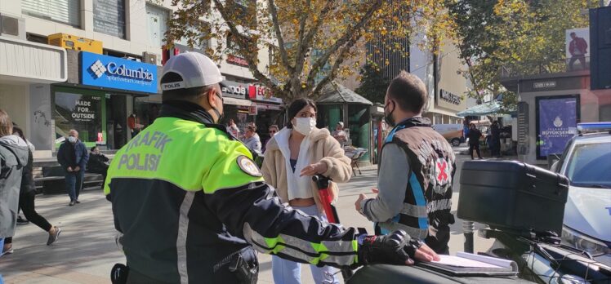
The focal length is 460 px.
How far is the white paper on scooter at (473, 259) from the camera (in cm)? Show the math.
Opposite edges: (439, 258), (514, 262)
Real span ≈ 27.2 cm
Apparent span = √((514 − 439)² + (262 − 258)²) = 75 px
Depth = focal length × real span / apparent span = 460 × 27.2 / 75 = 166.8 cm
